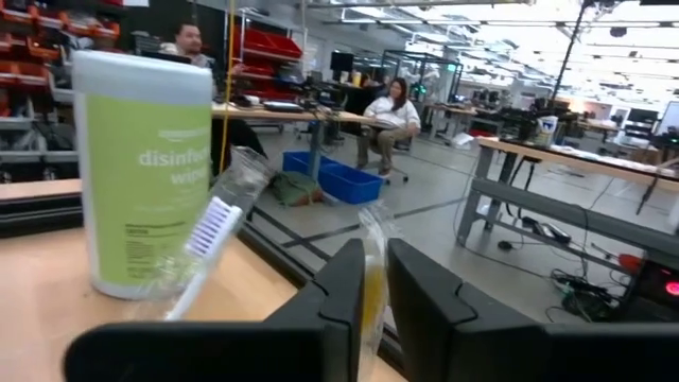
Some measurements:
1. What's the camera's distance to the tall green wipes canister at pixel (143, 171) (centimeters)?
27.9 centimeters
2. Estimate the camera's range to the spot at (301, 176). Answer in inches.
117.7 inches
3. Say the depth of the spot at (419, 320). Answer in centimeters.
7.5 centimeters
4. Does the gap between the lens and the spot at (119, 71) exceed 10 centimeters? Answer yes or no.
Yes
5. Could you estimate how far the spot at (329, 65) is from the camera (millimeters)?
5103 millimeters
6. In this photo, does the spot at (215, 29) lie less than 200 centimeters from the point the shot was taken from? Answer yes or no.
No
